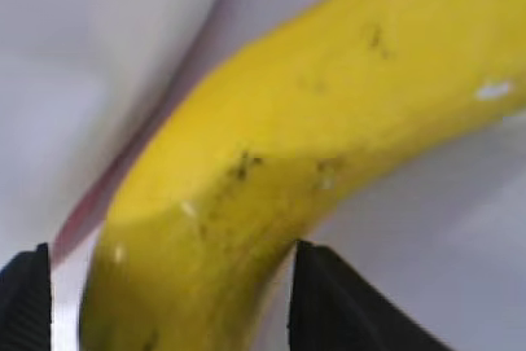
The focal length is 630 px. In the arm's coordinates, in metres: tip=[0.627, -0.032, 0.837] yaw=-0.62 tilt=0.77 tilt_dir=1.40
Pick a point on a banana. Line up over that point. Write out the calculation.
Banana: pixel (463, 33)
Spot straight below the gripper: (167, 288)
Error right in the image ≈ 0.055 m
Error up in the image ≈ 0.035 m
Image right, in the arm's axes = (cos(yaw), sin(yaw)) = (cos(-0.62), sin(-0.62)) = (0.814, -0.581)
Image up, in the arm's axes = (-sin(yaw), cos(yaw)) = (0.581, 0.814)
Move = error right × image right + error up × image up = 0.055 × (0.814, -0.581) + 0.035 × (0.581, 0.814) = (0.065, -0.003) m
Goal = tip + move = (0.627, -0.032) + (0.065, -0.003) = (0.692, -0.035) m
Length of the move = √(0.065² + (-0.003)²) = 0.065 m
Already lined up (within 0.02 m)? 0.065 ≥ 0.02, so no
